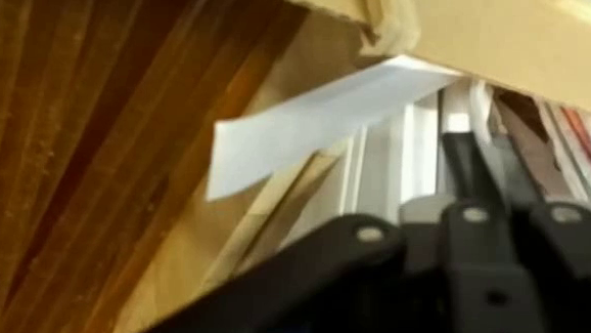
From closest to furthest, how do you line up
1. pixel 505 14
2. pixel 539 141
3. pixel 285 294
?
pixel 285 294, pixel 505 14, pixel 539 141

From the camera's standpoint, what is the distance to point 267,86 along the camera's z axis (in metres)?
0.190

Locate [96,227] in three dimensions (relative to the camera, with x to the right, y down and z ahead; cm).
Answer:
(-5.1, 1.5, 19.7)

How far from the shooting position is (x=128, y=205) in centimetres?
19.8

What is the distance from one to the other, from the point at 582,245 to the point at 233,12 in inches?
3.87

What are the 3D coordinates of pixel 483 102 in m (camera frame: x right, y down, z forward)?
(0.049, -0.016, 0.192)

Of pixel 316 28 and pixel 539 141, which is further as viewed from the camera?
pixel 539 141

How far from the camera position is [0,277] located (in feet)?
0.602

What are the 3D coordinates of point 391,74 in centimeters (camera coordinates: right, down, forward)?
(2.3, -2.2, 17.8)

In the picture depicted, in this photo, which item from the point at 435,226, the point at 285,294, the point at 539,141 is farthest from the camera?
the point at 539,141

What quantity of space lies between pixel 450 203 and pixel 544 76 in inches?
4.20

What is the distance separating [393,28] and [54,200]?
0.092 metres

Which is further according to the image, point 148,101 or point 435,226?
point 148,101

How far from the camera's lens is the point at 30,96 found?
16.2 cm

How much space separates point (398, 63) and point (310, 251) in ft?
0.245

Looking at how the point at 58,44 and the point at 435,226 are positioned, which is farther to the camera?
the point at 58,44

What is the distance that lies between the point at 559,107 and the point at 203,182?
0.374 ft

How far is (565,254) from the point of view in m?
0.114

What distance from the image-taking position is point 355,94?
177 millimetres

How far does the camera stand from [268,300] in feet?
0.343

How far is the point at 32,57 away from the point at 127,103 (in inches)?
1.10

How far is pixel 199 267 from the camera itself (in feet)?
0.659

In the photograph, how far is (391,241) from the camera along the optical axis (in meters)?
0.120
